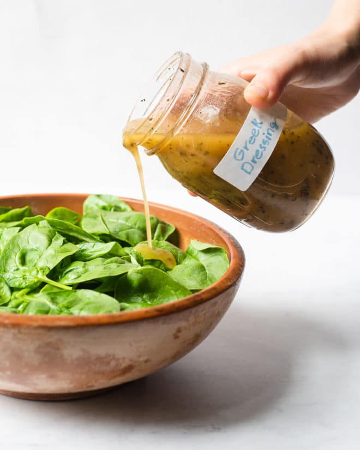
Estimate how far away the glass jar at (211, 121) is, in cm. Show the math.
Edge pixels: (146, 90), (320, 203)
Physical size ≈ 12.6 cm
Size in pixels = √((320 - 146)² + (203 - 90)²) = 207 px
Focal length ≈ 950 px
Depth = focal length · physical size / size in pixels = 950 · 12.6 / 207 = 57.8 cm
